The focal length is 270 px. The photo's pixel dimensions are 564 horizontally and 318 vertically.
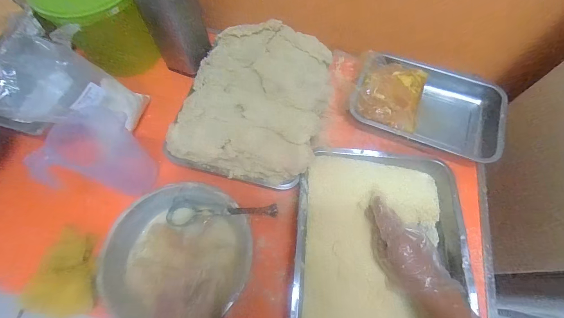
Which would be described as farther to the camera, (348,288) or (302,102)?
(302,102)

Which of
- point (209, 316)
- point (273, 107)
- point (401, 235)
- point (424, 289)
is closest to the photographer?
point (209, 316)

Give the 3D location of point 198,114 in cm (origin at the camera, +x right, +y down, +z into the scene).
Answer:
(-17.0, -9.1, 54.4)

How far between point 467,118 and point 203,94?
61.7 cm

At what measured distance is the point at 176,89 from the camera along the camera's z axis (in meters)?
0.68

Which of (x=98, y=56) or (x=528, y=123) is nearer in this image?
(x=98, y=56)

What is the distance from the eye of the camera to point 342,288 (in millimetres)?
468

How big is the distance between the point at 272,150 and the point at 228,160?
0.09 metres

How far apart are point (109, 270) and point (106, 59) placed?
41.4 centimetres

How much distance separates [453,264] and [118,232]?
0.58m

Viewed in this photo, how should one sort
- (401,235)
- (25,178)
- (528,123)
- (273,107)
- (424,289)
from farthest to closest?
1. (528,123)
2. (25,178)
3. (273,107)
4. (401,235)
5. (424,289)

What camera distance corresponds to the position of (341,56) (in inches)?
29.00

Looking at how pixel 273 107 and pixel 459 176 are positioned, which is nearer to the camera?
pixel 273 107

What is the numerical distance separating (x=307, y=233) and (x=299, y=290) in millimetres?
92

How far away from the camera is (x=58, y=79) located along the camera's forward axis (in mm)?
530

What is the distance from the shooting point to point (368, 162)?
1.843ft

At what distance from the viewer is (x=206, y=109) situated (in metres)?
0.54

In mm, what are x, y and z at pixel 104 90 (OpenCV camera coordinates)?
(-368, -142, 557)

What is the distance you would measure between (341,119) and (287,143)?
0.20 metres

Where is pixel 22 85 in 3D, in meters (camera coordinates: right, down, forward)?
(-0.456, -0.128, 0.471)

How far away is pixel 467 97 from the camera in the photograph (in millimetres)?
664

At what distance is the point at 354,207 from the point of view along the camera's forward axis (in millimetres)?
512

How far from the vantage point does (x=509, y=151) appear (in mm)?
752
